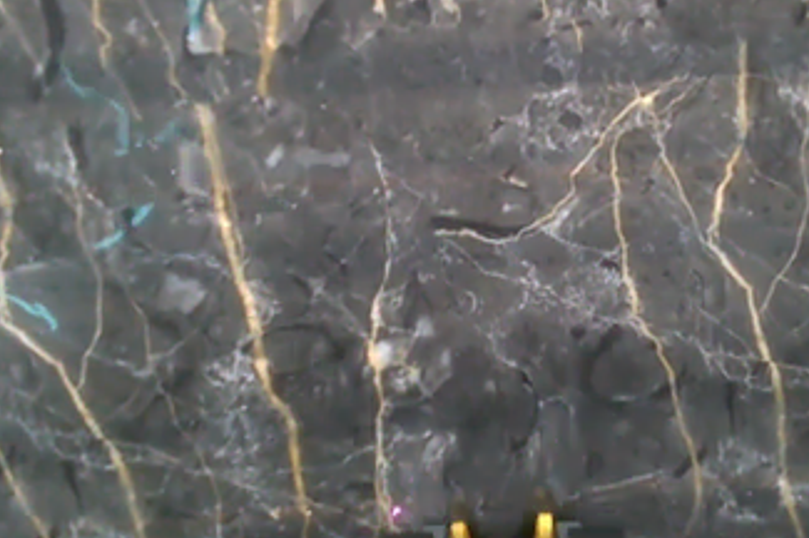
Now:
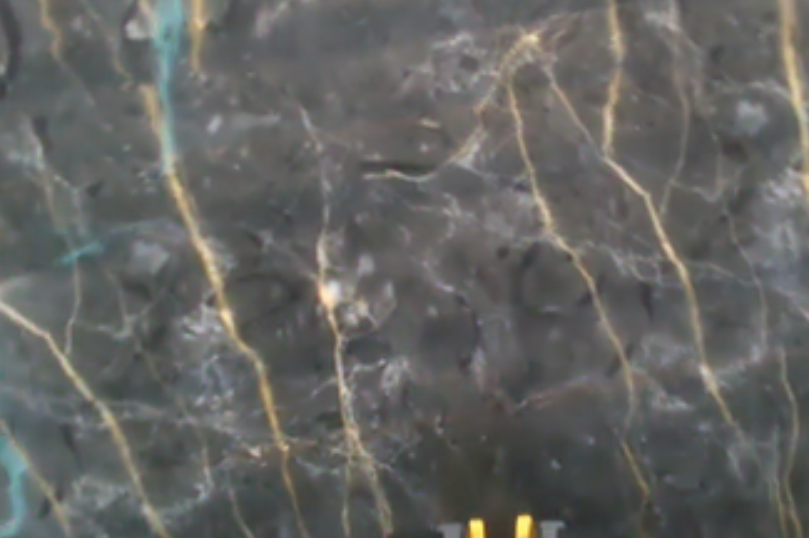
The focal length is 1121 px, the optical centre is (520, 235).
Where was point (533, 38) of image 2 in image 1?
[648, 101]
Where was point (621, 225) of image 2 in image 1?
[715, 317]
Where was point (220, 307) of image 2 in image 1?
[255, 356]
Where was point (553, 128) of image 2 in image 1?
[656, 202]
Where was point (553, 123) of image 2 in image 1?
[657, 197]
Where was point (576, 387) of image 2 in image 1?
[638, 484]
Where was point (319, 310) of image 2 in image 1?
[366, 370]
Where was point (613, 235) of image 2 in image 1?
[705, 327]
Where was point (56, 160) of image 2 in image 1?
[90, 176]
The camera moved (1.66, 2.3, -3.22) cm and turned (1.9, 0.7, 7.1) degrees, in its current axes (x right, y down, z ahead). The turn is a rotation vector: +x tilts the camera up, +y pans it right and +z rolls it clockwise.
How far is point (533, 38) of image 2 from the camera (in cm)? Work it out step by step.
In image 1: (648, 101)
Lens distortion: small
Without the rotation = (648, 101) rotated by (-1.9, -0.7, -7.1) degrees = (619, 125)
Disparity in y = 125 - 38 = 87 px
Pixels from centre = 125 - 235 = -110 px
Depth = (focal length * move down - pixels from centre * move ahead) / disparity = (1121 * 2.3 - (-110) * (-3.22)) / 87 = (2578.3 - 354.2) / 87 = 2224.1 / 87 = 25.6 cm
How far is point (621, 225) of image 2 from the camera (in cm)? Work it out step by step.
In image 1: (715, 317)
Lens distortion: small
Without the rotation = (715, 317) rotated by (-1.9, -0.7, -7.1) degrees = (712, 330)
Disparity in y = 330 - 225 = 105 px
Pixels from centre = 330 - 235 = 95 px
Depth = (focal length * move down - pixels from centre * move ahead) / disparity = (1121 * 2.3 - 95 * (-3.22)) / 105 = (2578.3 - (-305.9)) / 105 = 2884.2 / 105 = 27.5 cm
